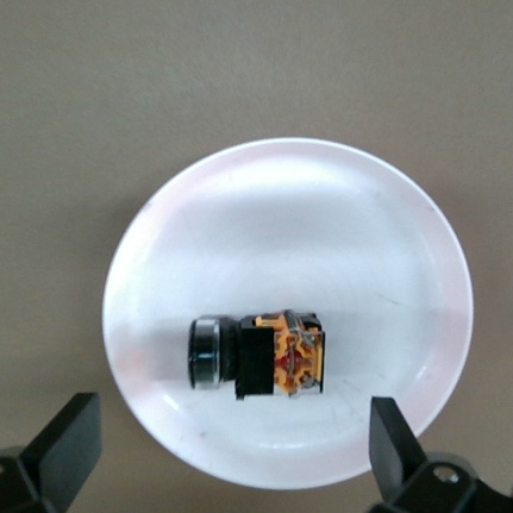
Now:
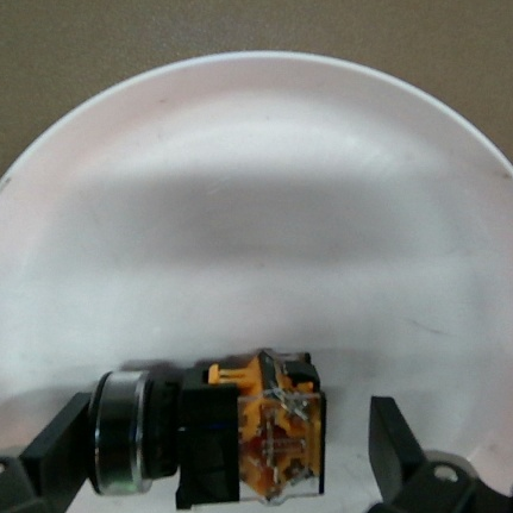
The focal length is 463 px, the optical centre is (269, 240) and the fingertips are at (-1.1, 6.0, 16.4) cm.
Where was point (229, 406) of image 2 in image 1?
[269, 338]
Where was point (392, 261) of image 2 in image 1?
[366, 256]
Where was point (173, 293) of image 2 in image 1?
[233, 272]
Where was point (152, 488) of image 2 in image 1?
[224, 386]
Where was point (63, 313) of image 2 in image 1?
[165, 284]
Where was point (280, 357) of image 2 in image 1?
[297, 315]
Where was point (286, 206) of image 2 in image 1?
[304, 221]
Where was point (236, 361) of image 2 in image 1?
[271, 315]
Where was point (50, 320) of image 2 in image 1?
[157, 288]
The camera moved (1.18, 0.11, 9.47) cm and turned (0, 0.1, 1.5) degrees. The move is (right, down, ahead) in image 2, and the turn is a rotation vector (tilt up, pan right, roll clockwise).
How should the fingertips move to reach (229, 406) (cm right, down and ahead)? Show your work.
In image 1: (269, 338)
Lens distortion: small
Without the rotation = (269, 338) rotated by (0, -0.1, -1.5) degrees = (271, 338)
Shift in y = 338 - 406 = -68 px
Pixels from centre = 338 - 240 = 98 px
Depth = (focal length × move down - pixels from centre × move ahead) / shift = (463 × 0.11 - 98 × 9.47) / (-68) = (50.93 - 928.06) / (-68) = -877.13 / (-68) = 12.9 cm
Right of the camera = (x - centre x) × depth / focal length = (229 - 269) × 12.9 / 463 = -1.1 cm
Down from the camera = (y - centre y) × depth / focal length = (406 - 240) × 12.9 / 463 = 4.6 cm
Offset = (right, down, depth) - fingertips = (-1.1, 4.6, 12.9) - (-1.1, 6.0, 16.4) = (0.0, -1.4, -3.5) cm
Between the fingers? maybe
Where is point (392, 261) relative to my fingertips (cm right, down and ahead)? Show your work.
In image 1: (366, 256)
Lens distortion: small
Without the rotation = (366, 256) rotated by (0, -0.1, -1.5) degrees = (366, 253)
Shift in x = 366 - 392 = -26 px
Pixels from centre = 366 - 269 = 97 px
Depth = (focal length × move right - pixels from centre × move ahead) / shift = (463 × 1.18 - 97 × 9.47) / (-26) = (546.34 - 918.59) / (-26) = -372.25 / (-26) = 14.3 cm
Right of the camera = (x - centre x) × depth / focal length = (392 - 269) × 14.3 / 463 = 3.8 cm
Down from the camera = (y - centre y) × depth / focal length = (261 - 240) × 14.3 / 463 = 0.6 cm
Offset = (right, down, depth) - fingertips = (3.8, 0.6, 14.3) - (-1.1, 6.0, 16.4) = (4.9, -5.4, -2.1) cm
Between the fingers? no
